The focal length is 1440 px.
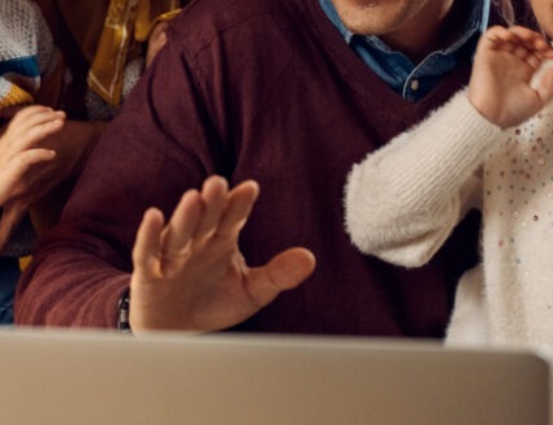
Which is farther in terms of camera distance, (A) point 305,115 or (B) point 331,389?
(A) point 305,115

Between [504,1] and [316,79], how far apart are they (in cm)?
27

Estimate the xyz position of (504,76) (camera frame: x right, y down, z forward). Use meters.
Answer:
(0.22, -0.13, 1.40)

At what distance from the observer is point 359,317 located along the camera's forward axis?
5.13ft

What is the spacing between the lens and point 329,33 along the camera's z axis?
1.59 meters

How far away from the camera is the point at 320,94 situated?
1574 millimetres

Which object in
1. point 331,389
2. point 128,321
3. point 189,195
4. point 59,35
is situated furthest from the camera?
point 59,35

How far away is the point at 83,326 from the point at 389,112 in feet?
1.37

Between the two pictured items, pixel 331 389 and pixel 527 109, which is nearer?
pixel 331 389

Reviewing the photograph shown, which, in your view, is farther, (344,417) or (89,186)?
(89,186)

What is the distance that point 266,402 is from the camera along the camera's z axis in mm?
802

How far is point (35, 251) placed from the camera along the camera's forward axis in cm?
159

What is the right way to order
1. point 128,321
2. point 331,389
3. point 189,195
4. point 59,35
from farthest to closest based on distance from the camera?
point 59,35 > point 128,321 > point 189,195 > point 331,389

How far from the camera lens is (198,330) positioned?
1.29 metres

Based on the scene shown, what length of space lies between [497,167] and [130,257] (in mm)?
404

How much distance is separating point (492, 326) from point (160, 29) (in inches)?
22.3

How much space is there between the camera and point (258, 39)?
1.58 metres

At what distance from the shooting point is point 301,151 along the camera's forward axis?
1564 mm

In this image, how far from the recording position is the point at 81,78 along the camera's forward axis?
192 centimetres

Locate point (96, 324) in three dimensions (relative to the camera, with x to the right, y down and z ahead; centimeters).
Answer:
(-17, 11, 137)

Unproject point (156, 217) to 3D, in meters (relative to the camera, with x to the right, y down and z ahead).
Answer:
(-0.10, 0.00, 1.15)

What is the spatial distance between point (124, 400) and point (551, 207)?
2.43ft

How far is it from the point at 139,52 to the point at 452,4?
1.42 feet
